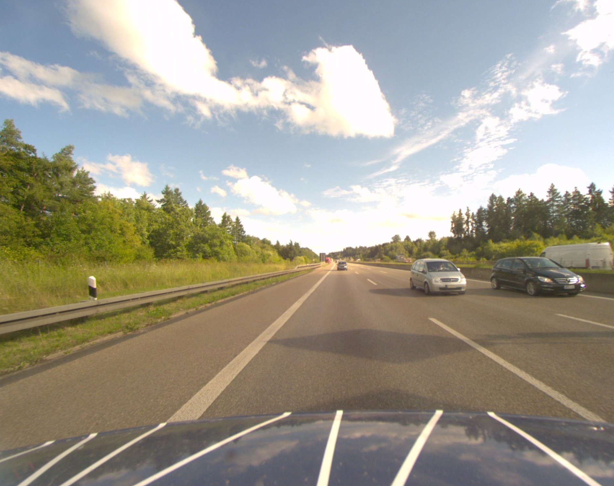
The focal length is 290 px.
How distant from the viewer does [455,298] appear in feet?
37.6

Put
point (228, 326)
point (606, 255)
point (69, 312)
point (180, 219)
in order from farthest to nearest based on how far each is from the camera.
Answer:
point (180, 219) → point (606, 255) → point (228, 326) → point (69, 312)

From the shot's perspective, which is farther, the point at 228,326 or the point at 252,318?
the point at 252,318

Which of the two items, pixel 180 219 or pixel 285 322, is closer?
pixel 285 322

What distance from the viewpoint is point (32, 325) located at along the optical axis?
5.84 meters

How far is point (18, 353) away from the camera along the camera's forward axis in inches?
228

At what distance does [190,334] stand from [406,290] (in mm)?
11436

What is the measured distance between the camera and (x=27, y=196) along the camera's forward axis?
51442 mm

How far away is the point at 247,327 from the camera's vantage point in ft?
26.0

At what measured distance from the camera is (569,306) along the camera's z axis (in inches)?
336

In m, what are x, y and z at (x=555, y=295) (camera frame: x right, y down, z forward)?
(10.63, 2.20, 11.24)

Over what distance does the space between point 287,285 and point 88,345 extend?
1460cm

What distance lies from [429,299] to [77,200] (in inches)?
2346

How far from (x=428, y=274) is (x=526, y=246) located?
52.2m

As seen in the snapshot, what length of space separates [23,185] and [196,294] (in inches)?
2127

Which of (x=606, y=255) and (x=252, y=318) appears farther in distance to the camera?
(x=606, y=255)

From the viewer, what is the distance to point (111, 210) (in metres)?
56.8

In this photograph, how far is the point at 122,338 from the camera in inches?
279

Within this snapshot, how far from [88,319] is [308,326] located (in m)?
4.86

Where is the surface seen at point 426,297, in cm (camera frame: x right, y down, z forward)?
(525, 239, 1213)

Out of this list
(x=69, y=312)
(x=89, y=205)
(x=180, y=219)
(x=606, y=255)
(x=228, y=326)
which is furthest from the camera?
(x=180, y=219)

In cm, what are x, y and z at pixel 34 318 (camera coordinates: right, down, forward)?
(-529, 152, 640)

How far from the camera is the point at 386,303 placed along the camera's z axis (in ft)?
35.6
